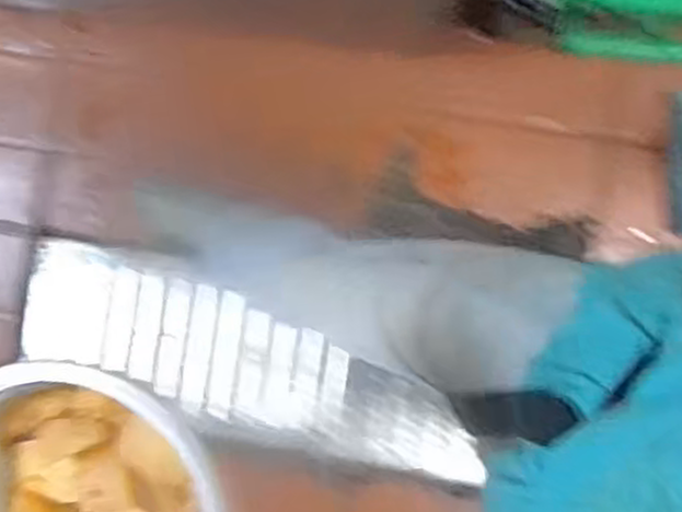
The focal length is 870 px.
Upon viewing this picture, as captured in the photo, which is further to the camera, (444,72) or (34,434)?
(444,72)

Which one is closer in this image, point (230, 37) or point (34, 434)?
point (34, 434)

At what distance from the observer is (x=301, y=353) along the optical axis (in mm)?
1488

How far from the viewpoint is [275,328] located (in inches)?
58.55

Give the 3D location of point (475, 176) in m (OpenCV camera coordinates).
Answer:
(0.237, -0.143, 1.615)

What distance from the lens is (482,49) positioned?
5.075ft

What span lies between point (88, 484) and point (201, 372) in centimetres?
103.2

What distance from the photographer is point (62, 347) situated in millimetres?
1484

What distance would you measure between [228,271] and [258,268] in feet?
0.17

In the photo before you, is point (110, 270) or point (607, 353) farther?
point (110, 270)

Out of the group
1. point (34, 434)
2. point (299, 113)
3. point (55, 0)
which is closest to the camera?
point (34, 434)

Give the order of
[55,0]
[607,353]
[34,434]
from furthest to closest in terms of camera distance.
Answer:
[55,0] → [607,353] → [34,434]

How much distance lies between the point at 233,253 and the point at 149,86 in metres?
0.37

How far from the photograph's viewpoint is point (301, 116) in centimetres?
166.9

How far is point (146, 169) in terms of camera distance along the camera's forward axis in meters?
1.61

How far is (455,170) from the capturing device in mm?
1628

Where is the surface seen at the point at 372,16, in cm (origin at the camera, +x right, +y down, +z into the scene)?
(5.2, -42.8, 158.1)

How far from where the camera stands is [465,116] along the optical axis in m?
1.60

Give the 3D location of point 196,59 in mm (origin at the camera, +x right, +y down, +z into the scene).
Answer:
(-269, -364, 1587)

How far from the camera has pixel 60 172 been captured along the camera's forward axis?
1.52 meters

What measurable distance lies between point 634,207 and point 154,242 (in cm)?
79.4

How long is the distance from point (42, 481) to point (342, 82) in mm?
1263

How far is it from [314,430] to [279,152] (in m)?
0.54
